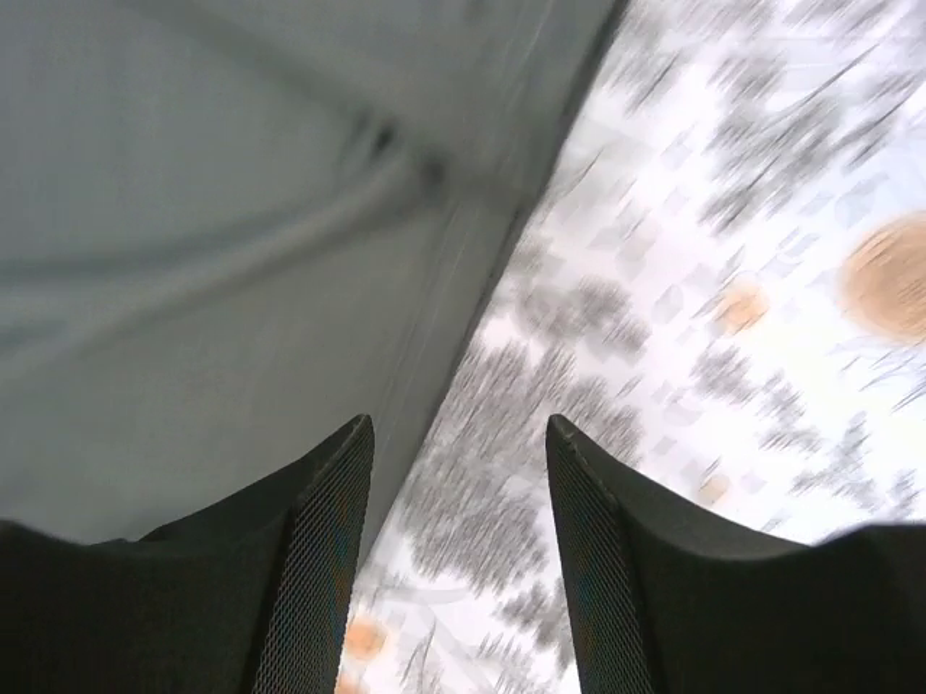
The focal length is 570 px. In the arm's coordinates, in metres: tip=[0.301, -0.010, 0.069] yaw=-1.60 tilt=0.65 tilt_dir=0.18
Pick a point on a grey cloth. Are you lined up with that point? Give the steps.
Grey cloth: pixel (268, 201)
Going straight down, the gripper lands at: (486, 367)
Gap right in the picture ≈ -0.079 m
Gap up in the picture ≈ 0.059 m
Picture right, in the arm's axes = (cos(yaw), sin(yaw)) = (cos(-1.60), sin(-1.60)) = (-0.029, -1.000)
Picture up, in the arm's axes = (-sin(yaw), cos(yaw)) = (1.000, -0.029)
Move = gap right × picture right + gap up × picture up = -0.079 × (-0.029, -1.000) + 0.059 × (1.000, -0.029) = (0.061, 0.077) m
New position = tip + move = (0.301, -0.010) + (0.061, 0.077) = (0.362, 0.067) m
Distance to move = √(0.061² + 0.077²) = 0.098 m
Lined up (within 0.02 m)? 0.098 ≥ 0.02, so no
